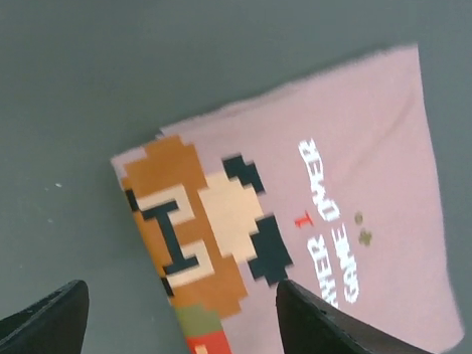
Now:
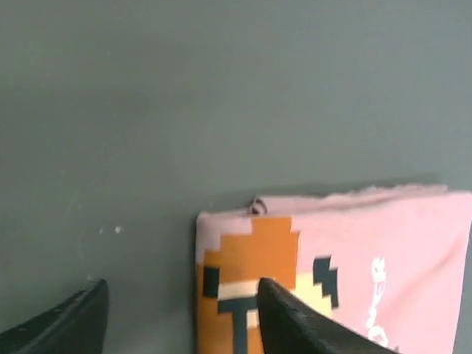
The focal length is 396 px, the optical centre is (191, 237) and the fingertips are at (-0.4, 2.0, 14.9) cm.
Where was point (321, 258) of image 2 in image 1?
[230, 158]
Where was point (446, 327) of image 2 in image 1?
[423, 180]
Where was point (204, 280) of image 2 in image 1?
[128, 200]
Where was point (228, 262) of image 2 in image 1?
[138, 183]
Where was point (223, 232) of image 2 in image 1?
[125, 162]
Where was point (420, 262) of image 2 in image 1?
[364, 131]
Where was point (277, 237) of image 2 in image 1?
[173, 153]
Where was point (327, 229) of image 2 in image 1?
[225, 133]
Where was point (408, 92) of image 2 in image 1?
out of view
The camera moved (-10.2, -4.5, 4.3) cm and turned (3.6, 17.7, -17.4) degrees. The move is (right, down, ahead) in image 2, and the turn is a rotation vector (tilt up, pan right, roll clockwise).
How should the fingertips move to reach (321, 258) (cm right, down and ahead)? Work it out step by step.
In image 1: (230, 158)
Lens distortion: small
Corrected for the turn = (230, 158) rotated by (-3.6, -17.7, 17.4) degrees = (127, 179)
Shift in x = 127 - 321 = -194 px
Pixels from centre = 127 - 191 = -64 px
Depth = (focal length * move right - pixels from centre * move ahead) / shift = (396 * (-10.2) - (-64) * 4.3) / (-194) = (-4039.2 - (-275.2)) / (-194) = -3764 / (-194) = 19.4 cm
Right of the camera = (x - centre x) * depth / focal length = (321 - 191) * 19.4 / 396 = 6.4 cm
Down from the camera = (y - centre y) * depth / focal length = (258 - 237) * 19.4 / 396 = 1.0 cm
Offset = (right, down, depth) - fingertips = (6.4, 1.0, 19.4) - (-0.4, 2.0, 14.9) = (6.8, -1.0, 4.5) cm
Between the fingers? no
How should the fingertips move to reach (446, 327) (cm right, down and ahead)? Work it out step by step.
In image 1: (423, 180)
Lens distortion: small
Corrected for the turn = (423, 180) rotated by (-3.6, -17.7, 17.4) degrees = (283, 256)
Shift in x = 283 - 446 = -163 px
Pixels from centre = 283 - 191 = 92 px
Depth = (focal length * move right - pixels from centre * move ahead) / shift = (396 * (-10.2) - 92 * 4.3) / (-163) = (-4039.2 - 395.6) / (-163) = -4434.8 / (-163) = 27.2 cm
Right of the camera ~ 17.8 cm
Down from the camera ~ 6.3 cm
Offset = (right, down, depth) - fingertips = (17.8, 6.3, 27.2) - (-0.4, 2.0, 14.9) = (18.2, 4.3, 12.3) cm
Between the fingers? no
